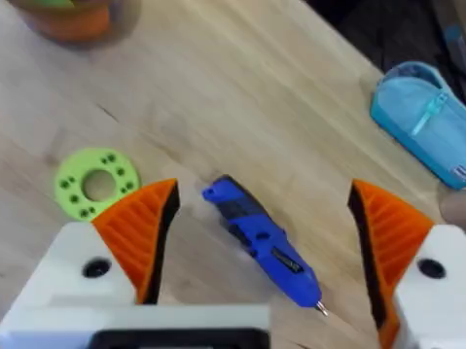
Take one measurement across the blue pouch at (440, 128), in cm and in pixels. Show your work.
Real span ≈ 10.4 cm
Edge pixels: (414, 155), (464, 105)
Span in pixels = √((464 − 414)² + (155 − 105)²) = 71 px
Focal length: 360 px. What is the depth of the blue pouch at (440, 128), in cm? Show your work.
Distance = focal length × real span / span in pixels = 360 × 10.4 / 71 = 52.7 cm
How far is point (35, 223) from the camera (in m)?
0.406
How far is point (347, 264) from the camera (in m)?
0.523
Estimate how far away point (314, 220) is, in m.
0.515
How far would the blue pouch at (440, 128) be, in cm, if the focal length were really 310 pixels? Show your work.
Distance = focal length × real span / span in pixels = 310 × 10.4 / 71 = 45.4 cm
